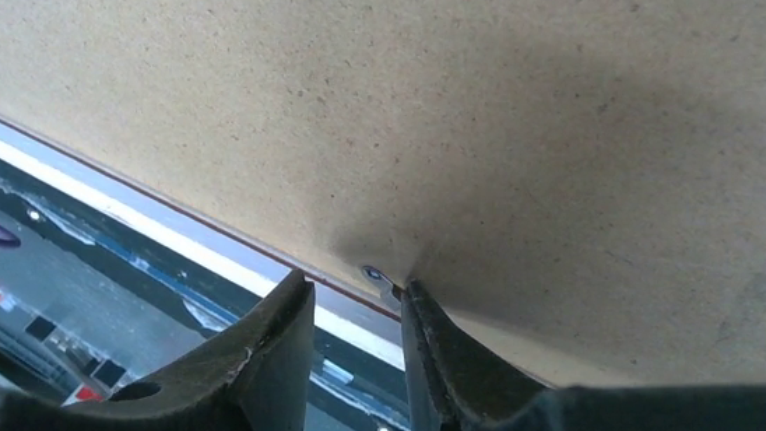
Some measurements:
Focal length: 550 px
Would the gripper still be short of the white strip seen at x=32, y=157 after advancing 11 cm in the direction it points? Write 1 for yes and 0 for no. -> 0
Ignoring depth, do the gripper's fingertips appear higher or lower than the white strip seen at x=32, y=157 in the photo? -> lower
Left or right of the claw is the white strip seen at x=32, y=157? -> left
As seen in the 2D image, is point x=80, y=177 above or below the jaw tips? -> above
